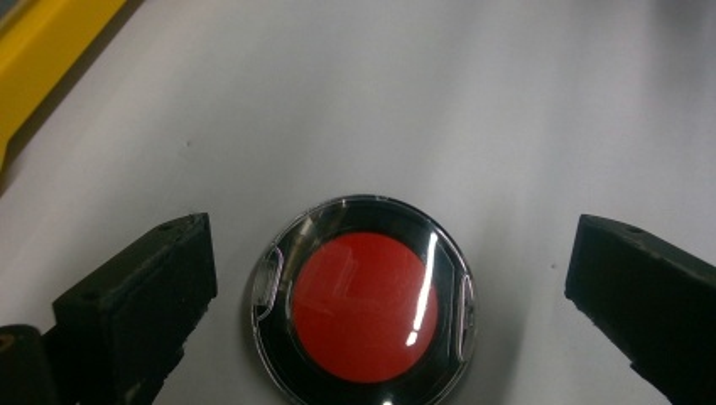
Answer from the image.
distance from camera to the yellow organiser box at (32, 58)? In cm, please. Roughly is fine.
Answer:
11 cm.
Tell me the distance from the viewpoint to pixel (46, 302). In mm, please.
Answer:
105 mm.
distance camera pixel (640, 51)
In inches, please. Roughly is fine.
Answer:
6 in.
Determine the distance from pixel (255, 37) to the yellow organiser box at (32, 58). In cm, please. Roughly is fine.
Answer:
7 cm.
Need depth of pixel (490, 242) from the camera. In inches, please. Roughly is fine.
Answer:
5 in.
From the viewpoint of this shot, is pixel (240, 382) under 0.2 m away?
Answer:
Yes.
